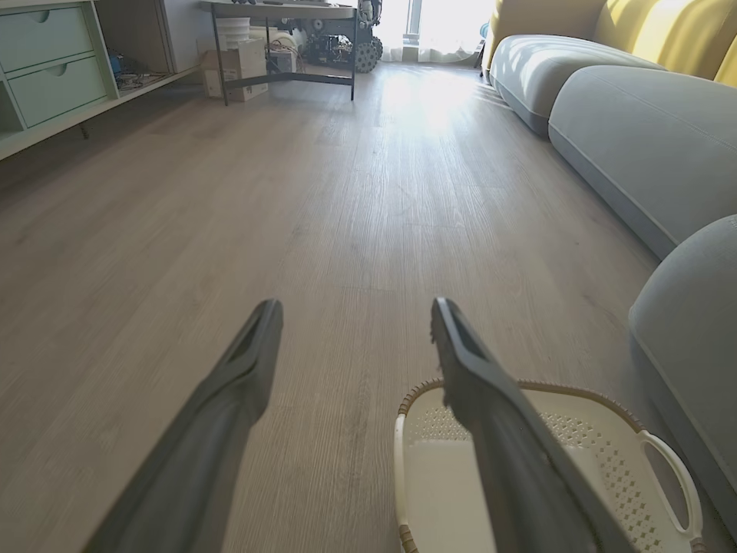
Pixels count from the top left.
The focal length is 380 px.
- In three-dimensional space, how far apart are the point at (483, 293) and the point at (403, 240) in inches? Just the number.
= 10.7
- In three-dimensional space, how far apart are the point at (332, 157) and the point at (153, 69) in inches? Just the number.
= 42.8
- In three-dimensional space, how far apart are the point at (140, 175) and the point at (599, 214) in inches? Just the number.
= 61.2
